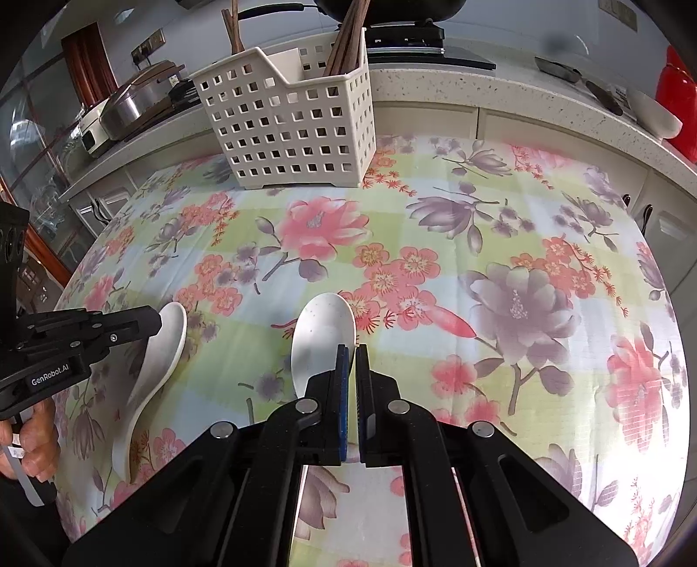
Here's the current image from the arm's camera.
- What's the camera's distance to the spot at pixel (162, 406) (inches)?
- It's about 5.4 in away.
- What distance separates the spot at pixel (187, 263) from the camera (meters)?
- Close to 0.216 m.
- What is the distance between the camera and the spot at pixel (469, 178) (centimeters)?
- The depth is 22.9 cm.
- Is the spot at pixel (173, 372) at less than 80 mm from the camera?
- nope
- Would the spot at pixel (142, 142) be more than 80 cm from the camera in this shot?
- nope
